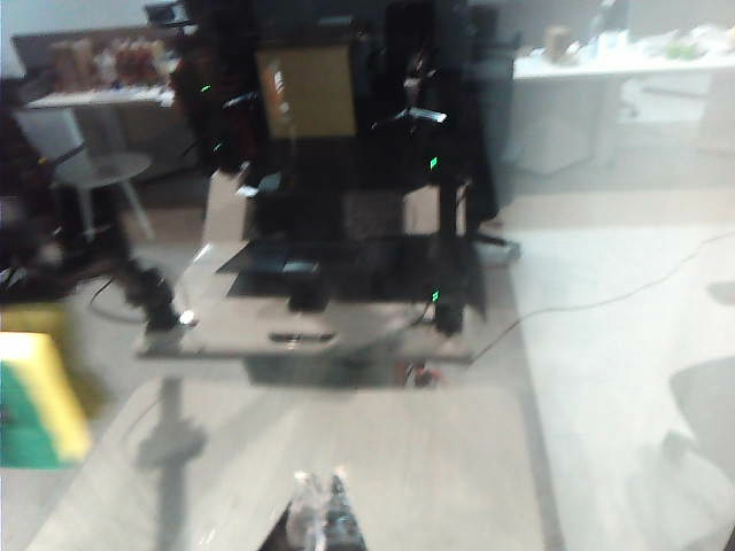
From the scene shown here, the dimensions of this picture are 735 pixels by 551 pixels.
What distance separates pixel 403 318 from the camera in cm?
111.6

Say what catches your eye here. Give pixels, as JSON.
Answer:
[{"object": "sponge", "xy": [35, 396]}]

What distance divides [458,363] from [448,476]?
0.264 m

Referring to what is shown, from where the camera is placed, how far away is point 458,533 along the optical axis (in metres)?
0.724

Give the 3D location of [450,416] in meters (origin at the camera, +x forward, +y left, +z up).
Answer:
(0.915, -0.134, -0.249)

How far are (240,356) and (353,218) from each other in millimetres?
511

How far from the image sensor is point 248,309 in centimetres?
118.3

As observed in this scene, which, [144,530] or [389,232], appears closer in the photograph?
[144,530]

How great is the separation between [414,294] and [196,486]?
0.590 metres

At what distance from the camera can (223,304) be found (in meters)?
1.203

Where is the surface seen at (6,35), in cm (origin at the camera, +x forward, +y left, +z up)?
(339.2, 240.6, 156.3)

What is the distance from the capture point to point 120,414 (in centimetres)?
97.0

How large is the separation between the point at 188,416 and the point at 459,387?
500 millimetres

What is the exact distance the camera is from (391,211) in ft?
4.626

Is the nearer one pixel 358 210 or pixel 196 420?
pixel 196 420

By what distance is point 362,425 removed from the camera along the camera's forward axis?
2.966 ft

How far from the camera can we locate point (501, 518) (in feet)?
2.427
